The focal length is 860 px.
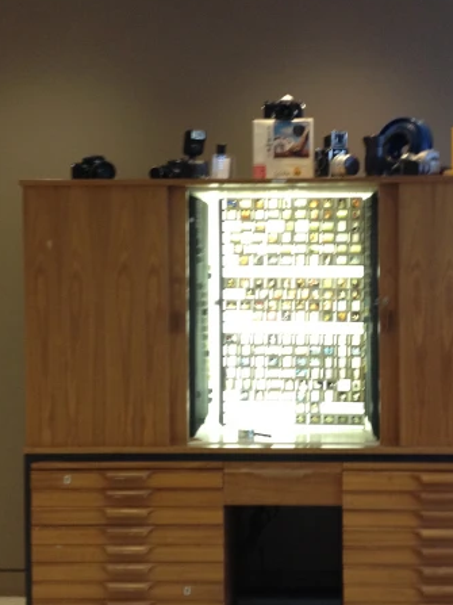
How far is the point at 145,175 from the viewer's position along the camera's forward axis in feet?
12.8

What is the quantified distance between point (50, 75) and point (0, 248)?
810 mm

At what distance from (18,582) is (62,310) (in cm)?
152

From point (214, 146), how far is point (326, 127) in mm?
508

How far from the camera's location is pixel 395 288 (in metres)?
3.07

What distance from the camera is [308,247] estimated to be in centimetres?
336

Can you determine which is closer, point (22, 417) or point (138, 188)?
point (138, 188)

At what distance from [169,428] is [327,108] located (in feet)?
5.25

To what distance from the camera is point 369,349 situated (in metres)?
3.24

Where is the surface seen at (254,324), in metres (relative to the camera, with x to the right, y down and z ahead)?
(0.11, 0.09, 3.41)

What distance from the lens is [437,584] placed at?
304cm

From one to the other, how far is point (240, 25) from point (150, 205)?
1156 millimetres

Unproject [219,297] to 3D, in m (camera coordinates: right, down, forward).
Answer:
(-0.03, -0.02, 3.43)

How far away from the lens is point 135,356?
10.4ft

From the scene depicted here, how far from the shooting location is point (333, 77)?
149 inches

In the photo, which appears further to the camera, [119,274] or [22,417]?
[22,417]

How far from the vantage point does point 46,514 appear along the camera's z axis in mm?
3192

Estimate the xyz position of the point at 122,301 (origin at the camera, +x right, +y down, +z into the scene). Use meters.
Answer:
(-0.38, -0.01, 3.17)

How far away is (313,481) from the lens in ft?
10.2

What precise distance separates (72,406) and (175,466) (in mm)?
435
